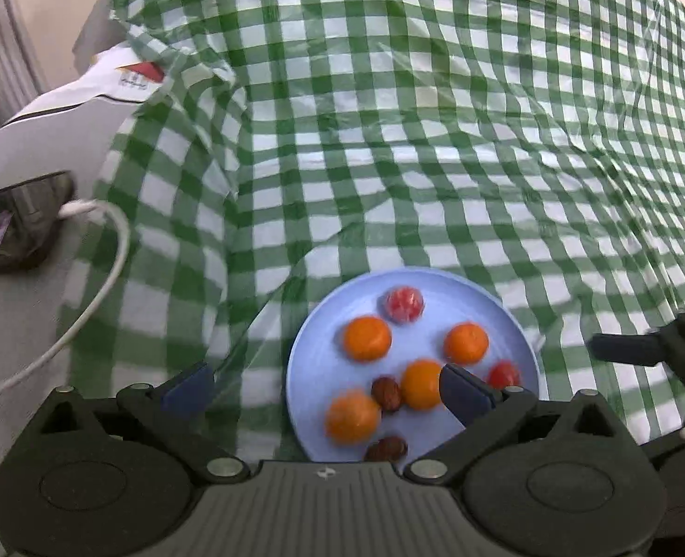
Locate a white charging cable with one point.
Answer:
(98,299)

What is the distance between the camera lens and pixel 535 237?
364mm

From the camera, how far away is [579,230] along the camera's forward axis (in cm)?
37.1

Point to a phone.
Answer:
(9, 223)

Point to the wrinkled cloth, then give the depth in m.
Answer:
(433, 134), 0.464 m

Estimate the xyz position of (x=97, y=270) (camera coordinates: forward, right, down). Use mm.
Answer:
(179, -154, -5)

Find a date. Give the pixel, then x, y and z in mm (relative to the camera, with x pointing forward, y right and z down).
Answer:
[387,393], at (237, 32, 82)

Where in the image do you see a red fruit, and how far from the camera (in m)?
(503, 374), 0.237 m

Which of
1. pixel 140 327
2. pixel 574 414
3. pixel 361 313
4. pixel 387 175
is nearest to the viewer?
pixel 574 414

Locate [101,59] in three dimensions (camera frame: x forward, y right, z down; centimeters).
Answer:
(29.0, -29.7, -27.6)

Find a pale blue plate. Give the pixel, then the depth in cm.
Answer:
(517, 335), 26.7 cm

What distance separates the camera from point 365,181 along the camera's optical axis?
40.7 cm

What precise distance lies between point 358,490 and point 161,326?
194 mm

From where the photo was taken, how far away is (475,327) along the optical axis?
0.27 m

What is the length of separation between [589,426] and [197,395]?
12.8 cm

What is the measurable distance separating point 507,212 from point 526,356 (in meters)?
0.20

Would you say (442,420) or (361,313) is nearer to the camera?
(442,420)

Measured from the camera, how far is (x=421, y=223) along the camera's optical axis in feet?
1.21

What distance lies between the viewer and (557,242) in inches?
14.17

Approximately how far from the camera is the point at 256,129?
17.96 inches

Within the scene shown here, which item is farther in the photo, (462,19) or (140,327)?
(462,19)

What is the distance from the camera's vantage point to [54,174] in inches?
6.46

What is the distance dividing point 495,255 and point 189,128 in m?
0.34
